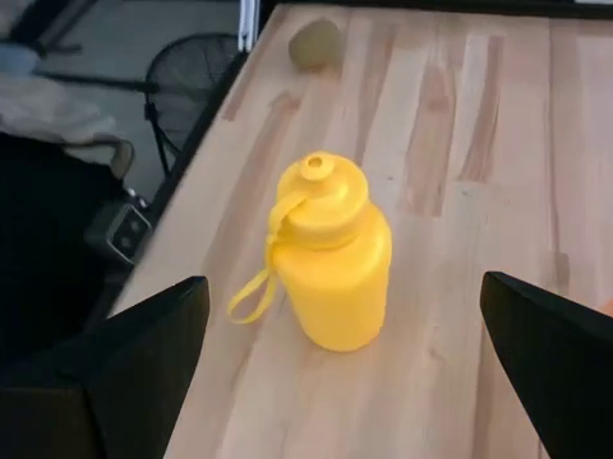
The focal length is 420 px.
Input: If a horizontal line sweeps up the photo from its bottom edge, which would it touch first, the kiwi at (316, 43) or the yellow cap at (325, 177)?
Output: the yellow cap
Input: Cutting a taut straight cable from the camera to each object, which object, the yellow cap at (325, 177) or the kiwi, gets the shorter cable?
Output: the yellow cap
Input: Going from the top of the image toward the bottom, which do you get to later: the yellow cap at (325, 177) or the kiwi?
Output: the yellow cap
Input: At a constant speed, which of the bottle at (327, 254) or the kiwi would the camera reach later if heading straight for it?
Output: the kiwi
